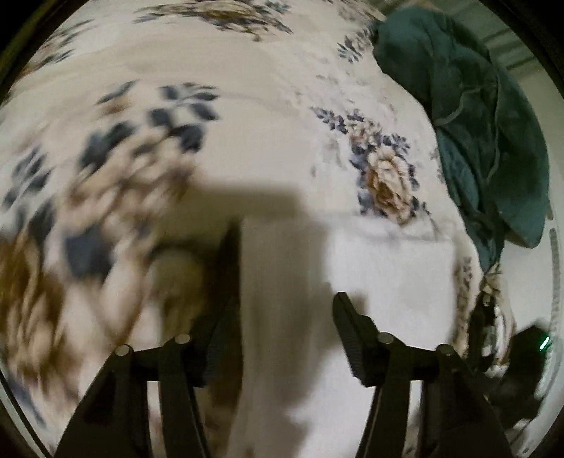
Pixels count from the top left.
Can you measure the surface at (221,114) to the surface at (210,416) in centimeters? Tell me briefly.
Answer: 28.6 cm or so.
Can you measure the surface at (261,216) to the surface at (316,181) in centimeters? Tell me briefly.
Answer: 7.5 cm or so.
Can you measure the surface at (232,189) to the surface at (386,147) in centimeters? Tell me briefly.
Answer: 25.3 cm or so.
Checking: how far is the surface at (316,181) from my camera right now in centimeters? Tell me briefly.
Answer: It's 22.1 cm away.
